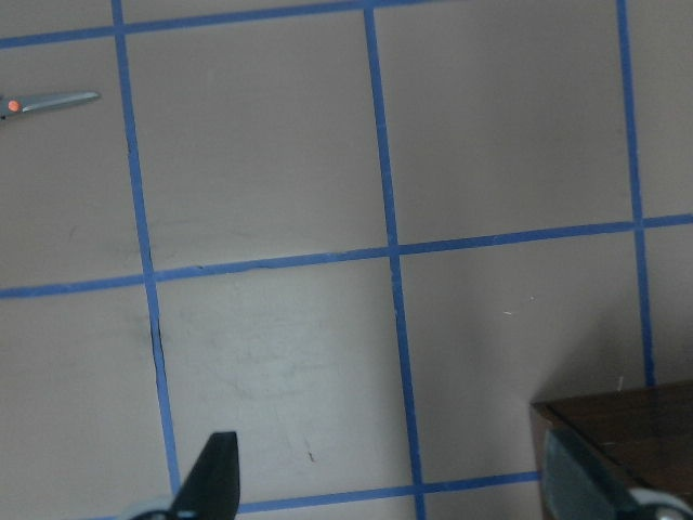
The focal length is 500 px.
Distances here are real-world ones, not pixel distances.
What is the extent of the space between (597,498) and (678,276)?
1.516 ft

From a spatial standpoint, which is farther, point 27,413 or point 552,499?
point 27,413

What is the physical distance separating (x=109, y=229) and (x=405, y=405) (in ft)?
1.113

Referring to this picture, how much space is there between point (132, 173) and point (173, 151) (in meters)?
0.046

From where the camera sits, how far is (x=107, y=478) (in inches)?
19.71

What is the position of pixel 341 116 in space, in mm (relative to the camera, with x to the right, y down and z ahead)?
(-9, -139, 486)

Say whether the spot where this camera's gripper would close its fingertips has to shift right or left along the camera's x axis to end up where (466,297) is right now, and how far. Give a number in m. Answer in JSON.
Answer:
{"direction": "right", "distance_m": 0.101}

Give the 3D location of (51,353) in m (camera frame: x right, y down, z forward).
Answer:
(-0.297, 0.094, 0.495)

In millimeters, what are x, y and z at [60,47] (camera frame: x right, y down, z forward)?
(-283, -206, 484)

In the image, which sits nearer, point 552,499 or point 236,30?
point 552,499

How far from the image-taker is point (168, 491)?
19.73 inches

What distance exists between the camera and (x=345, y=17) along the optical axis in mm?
483

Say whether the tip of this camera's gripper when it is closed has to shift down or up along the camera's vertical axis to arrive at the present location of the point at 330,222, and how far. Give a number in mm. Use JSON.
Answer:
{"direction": "up", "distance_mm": 94}

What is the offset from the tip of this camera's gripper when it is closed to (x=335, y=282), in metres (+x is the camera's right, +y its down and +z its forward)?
(-0.028, -0.036, 0.332)

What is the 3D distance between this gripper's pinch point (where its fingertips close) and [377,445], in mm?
362

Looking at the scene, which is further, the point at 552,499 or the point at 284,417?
the point at 284,417

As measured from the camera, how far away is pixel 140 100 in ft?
1.594

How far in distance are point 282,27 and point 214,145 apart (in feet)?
0.430

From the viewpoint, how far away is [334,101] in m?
0.486

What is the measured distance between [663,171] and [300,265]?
366 mm

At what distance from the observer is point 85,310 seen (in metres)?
0.494

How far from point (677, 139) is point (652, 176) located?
1.70 inches

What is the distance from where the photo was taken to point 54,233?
1.609 ft

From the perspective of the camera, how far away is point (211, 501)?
11.6 cm

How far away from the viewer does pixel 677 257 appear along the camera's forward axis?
0.491m
